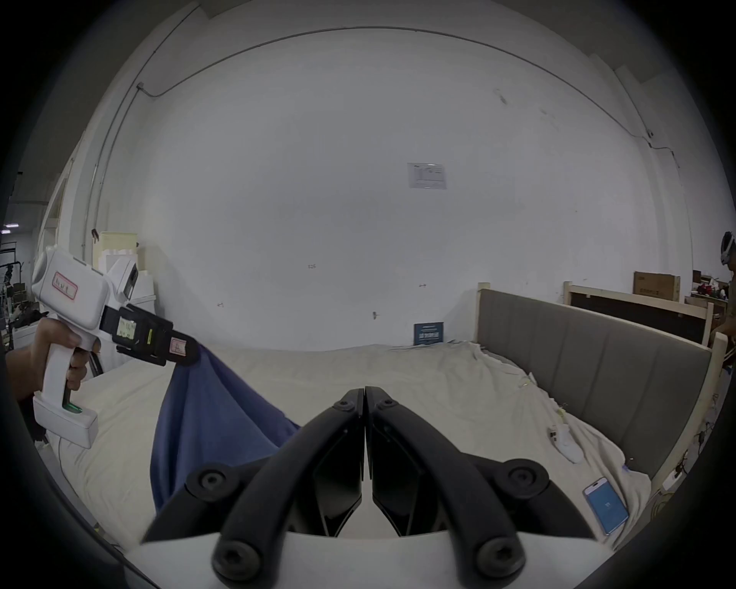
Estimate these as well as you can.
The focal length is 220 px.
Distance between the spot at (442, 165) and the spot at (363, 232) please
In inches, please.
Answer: The vector from the spot at (442, 165) to the spot at (363, 232) has a length of 24.9 in.
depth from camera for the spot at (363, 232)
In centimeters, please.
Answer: Looking through the camera, the spot at (363, 232) is about 114.5 cm away.
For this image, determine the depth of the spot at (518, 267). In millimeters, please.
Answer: Relative to the camera, the spot at (518, 267) sits at a depth of 1170 mm.
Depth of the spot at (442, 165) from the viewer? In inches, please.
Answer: The spot at (442, 165) is at a depth of 43.1 in.
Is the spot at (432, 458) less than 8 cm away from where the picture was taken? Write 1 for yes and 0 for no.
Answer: 1
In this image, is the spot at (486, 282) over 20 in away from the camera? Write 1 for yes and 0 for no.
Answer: 1
